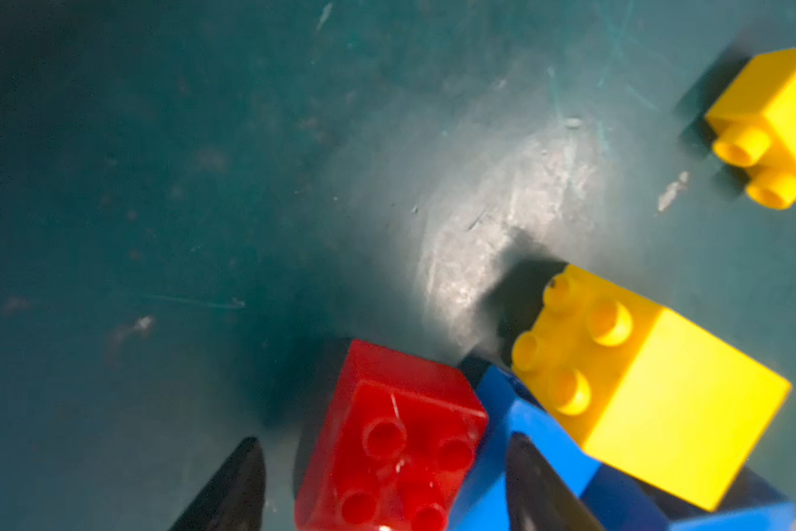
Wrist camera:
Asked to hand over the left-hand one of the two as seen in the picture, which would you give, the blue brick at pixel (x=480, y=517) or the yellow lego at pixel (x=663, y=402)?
the blue brick
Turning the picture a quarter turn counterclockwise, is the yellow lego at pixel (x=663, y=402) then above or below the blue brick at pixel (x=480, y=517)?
above
